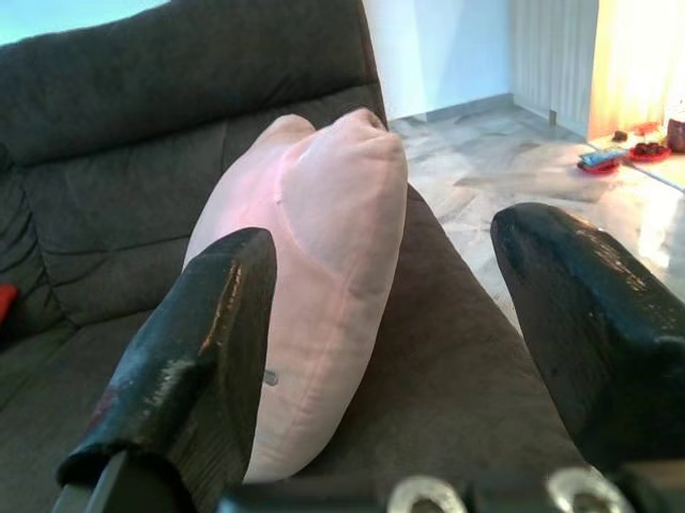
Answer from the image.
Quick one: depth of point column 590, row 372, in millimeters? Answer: Approximately 65 millimeters
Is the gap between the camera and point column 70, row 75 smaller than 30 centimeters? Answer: No
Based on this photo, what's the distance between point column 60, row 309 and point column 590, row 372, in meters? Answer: Approximately 1.005 meters
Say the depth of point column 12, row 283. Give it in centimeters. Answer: Approximately 84.6 centimeters
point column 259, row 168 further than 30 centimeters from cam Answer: Yes
